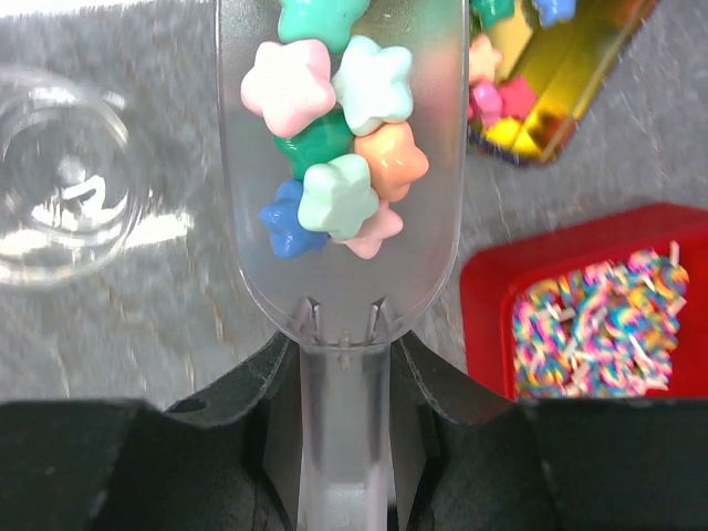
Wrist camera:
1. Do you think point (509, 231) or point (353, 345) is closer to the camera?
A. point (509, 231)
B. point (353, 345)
B. point (353, 345)
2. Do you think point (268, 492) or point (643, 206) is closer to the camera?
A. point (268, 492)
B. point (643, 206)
A. point (268, 492)
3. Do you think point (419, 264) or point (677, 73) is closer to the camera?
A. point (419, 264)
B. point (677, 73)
A. point (419, 264)
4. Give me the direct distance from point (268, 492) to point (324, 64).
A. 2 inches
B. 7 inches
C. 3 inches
C. 3 inches
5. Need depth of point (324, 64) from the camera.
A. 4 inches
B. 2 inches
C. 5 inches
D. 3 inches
A. 4 inches
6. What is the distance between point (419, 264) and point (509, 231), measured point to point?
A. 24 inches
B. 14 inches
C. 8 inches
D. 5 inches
C. 8 inches
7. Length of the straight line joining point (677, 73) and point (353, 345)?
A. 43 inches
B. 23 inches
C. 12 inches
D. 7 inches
C. 12 inches
